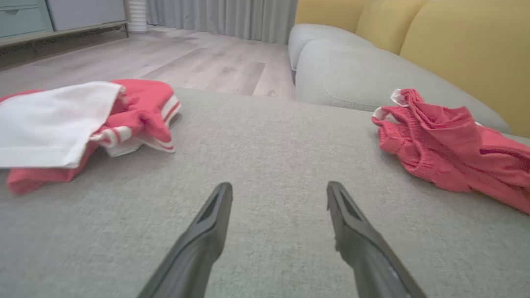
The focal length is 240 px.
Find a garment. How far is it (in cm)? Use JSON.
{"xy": [465, 149], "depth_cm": 21.2}
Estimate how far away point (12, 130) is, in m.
0.18
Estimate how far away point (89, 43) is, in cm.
205.4
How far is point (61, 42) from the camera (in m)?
1.96
